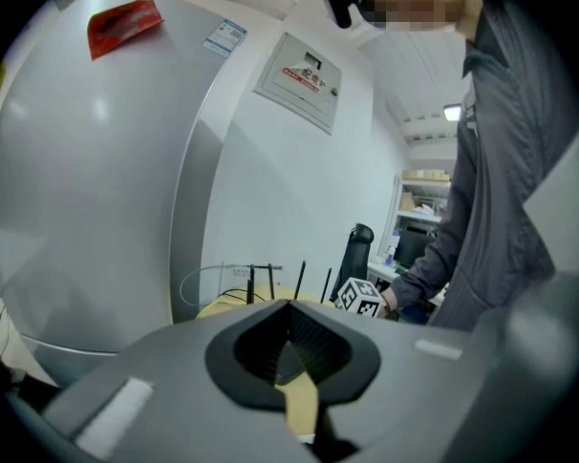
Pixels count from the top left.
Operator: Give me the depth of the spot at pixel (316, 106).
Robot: 0.619 m
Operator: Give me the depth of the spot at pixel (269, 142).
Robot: 0.575 m
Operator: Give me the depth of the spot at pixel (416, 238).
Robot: 1.206 m
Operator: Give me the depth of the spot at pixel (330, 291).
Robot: 0.989 m
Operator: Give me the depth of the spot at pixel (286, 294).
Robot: 0.654 m
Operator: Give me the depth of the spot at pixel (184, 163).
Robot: 0.581 m
